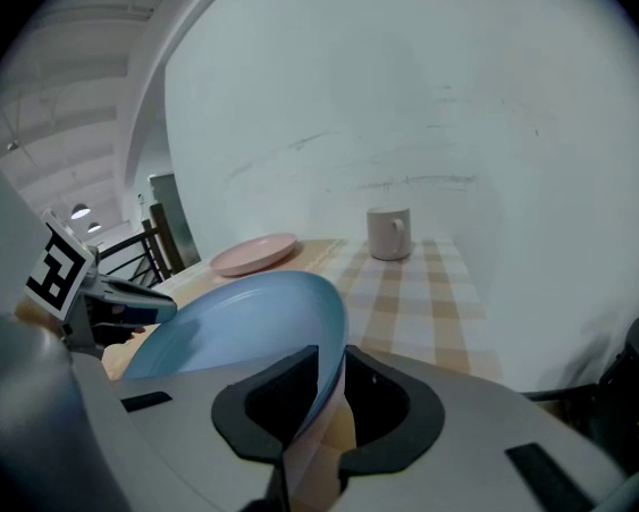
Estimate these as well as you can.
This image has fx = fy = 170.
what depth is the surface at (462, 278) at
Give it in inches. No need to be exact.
Approximately 8 inches.
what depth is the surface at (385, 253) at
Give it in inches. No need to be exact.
Approximately 12 inches.
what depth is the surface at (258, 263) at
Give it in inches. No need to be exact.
Approximately 14 inches.
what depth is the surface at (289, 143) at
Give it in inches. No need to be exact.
Approximately 18 inches.
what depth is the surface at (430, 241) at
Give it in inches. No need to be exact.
Approximately 14 inches.
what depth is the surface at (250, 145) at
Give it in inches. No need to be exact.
Approximately 20 inches.
